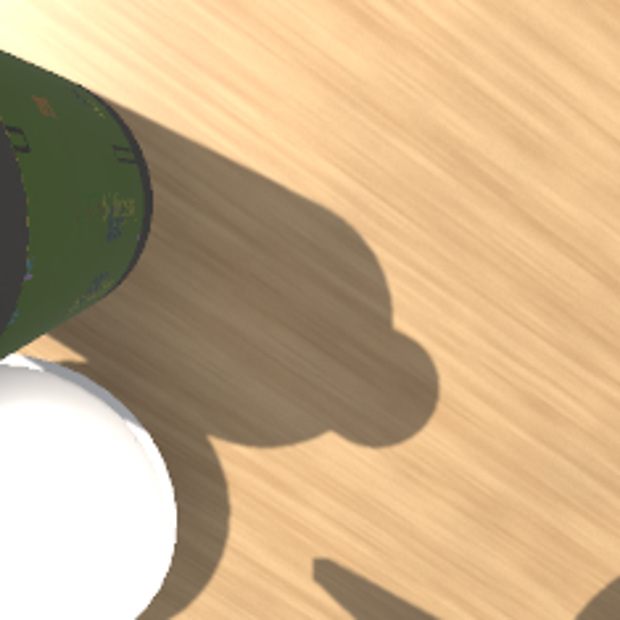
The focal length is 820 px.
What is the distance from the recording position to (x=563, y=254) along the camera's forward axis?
0.240m

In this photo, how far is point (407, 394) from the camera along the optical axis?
9.68 inches

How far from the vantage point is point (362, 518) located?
252mm

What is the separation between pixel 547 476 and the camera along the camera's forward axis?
25.0 cm

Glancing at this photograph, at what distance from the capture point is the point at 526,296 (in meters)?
0.242

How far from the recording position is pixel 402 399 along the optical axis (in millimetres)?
246

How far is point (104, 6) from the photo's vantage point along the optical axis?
9.02 inches

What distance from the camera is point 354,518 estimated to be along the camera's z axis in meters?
0.252
